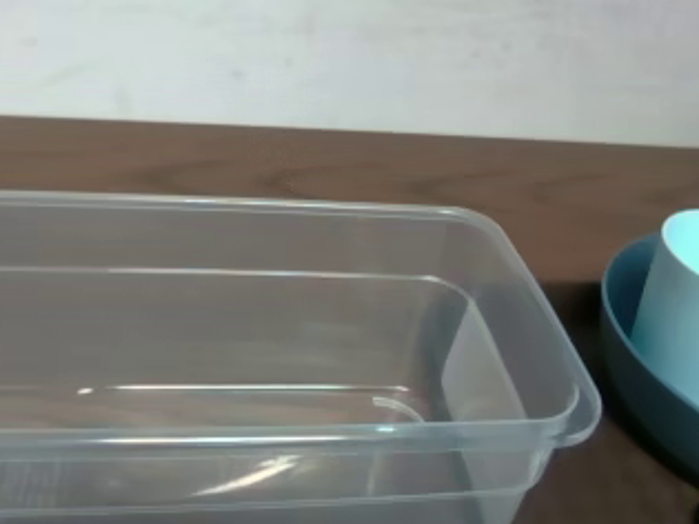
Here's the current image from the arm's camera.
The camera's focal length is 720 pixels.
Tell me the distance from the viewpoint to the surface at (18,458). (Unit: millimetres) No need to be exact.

177 mm

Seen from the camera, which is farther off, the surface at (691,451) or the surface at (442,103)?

the surface at (442,103)

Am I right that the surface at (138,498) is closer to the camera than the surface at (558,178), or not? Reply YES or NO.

YES

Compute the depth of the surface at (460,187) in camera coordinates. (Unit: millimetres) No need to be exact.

559 mm

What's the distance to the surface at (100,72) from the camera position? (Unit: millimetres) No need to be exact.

570 mm

